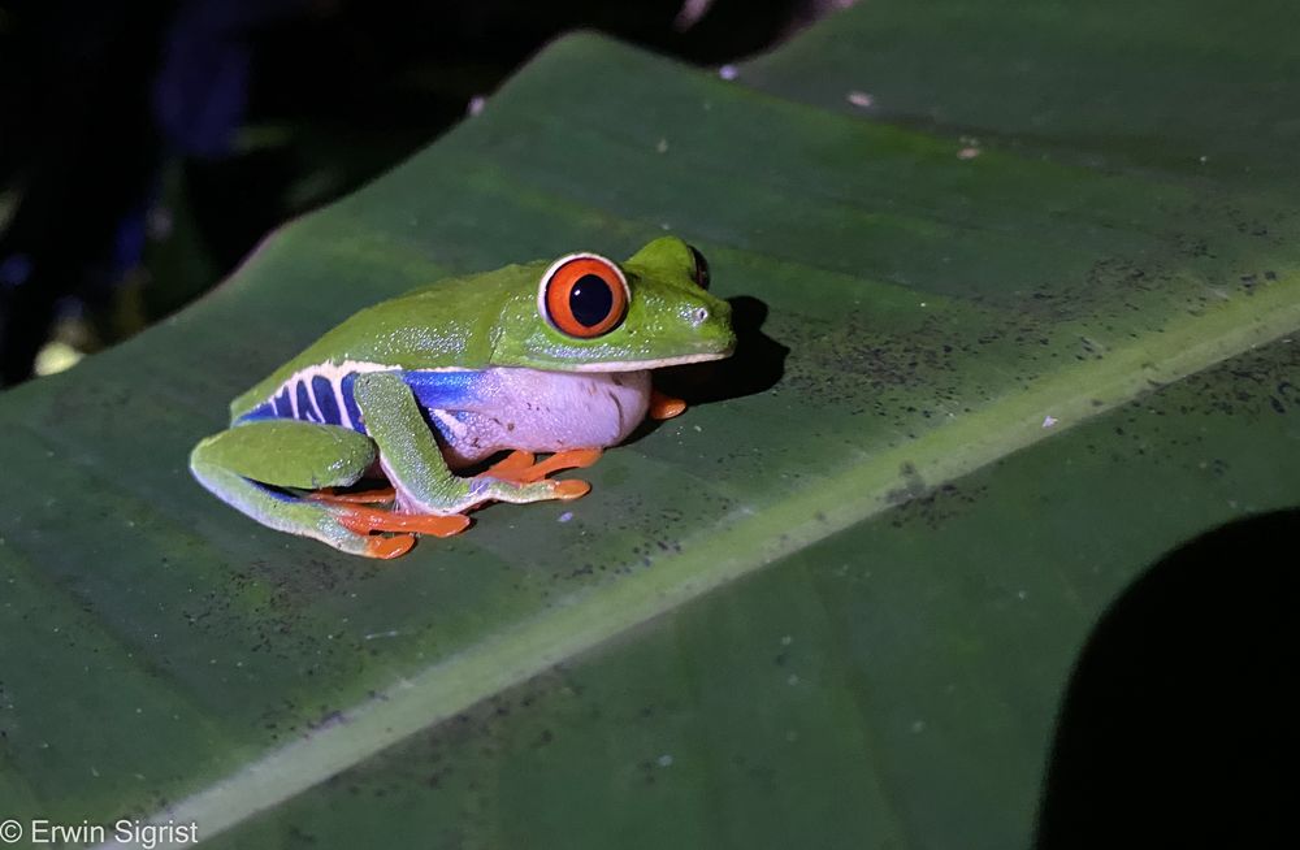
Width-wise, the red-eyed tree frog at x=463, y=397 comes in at 0.024 m.
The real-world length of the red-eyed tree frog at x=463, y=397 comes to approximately 0.058 m.
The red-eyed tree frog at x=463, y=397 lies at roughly 0.164 m from the camera.
